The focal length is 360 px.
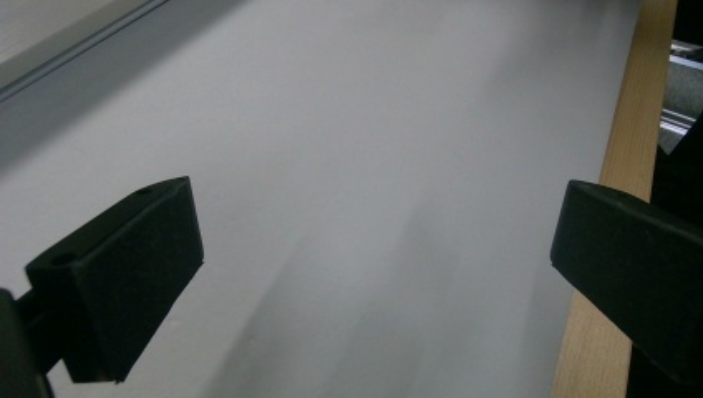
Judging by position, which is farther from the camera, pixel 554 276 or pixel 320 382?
pixel 554 276

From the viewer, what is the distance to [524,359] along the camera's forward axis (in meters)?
0.124

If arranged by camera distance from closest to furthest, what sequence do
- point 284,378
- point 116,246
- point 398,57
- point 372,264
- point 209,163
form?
point 116,246
point 284,378
point 372,264
point 209,163
point 398,57

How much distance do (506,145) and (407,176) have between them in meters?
0.057

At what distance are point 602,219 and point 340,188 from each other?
0.335 feet

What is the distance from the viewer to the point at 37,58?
0.178m

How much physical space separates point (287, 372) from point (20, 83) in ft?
0.631

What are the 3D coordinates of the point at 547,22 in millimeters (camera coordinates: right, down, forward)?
(134, -121, 244)

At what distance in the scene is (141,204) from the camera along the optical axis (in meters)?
0.073

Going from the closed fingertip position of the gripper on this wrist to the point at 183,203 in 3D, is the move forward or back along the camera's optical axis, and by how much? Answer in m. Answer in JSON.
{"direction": "back", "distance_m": 0.030}

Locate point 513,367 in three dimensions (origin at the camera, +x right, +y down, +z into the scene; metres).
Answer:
(0.055, 0.058, 0.122)

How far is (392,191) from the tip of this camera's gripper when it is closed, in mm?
50

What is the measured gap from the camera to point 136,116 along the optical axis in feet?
0.577

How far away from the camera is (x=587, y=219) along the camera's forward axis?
80mm

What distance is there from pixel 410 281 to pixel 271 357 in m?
0.057

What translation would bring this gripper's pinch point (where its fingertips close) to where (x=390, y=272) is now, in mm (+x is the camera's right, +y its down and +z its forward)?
(5, 26, 28)

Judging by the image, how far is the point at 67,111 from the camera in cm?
17.5

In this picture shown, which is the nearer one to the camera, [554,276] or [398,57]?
[554,276]

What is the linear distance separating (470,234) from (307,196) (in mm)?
71

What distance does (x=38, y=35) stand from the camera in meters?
0.181

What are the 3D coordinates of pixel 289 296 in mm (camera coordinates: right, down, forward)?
(-23, 35, 132)

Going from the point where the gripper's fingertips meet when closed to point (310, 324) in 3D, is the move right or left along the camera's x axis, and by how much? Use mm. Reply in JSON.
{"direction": "left", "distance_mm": 24}

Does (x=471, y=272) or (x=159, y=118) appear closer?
(x=471, y=272)

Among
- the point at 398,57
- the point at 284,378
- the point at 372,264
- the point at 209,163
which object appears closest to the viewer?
the point at 284,378

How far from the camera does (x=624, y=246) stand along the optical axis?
72mm

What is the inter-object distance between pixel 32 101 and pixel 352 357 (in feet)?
0.643

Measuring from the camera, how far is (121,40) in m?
0.207
